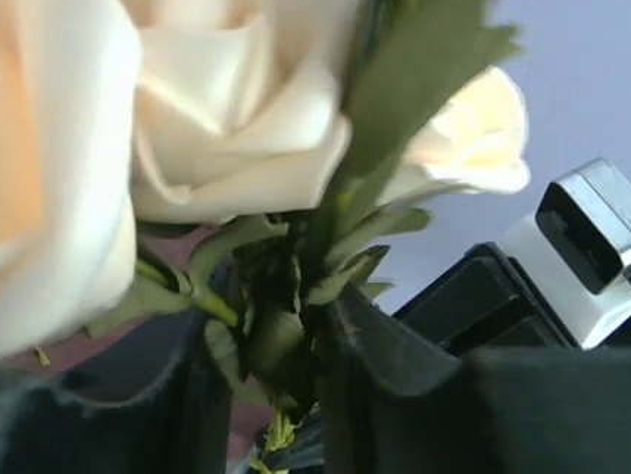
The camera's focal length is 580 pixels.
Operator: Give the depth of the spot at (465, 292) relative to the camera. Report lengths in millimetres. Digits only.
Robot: 251
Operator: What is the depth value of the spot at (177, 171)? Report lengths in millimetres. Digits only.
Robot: 109
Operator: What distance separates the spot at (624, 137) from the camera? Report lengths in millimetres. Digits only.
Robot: 633
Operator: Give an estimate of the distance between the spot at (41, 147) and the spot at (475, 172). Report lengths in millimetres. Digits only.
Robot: 92
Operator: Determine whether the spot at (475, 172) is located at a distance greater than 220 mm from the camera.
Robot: No.
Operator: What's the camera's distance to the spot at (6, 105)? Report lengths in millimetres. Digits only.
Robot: 86
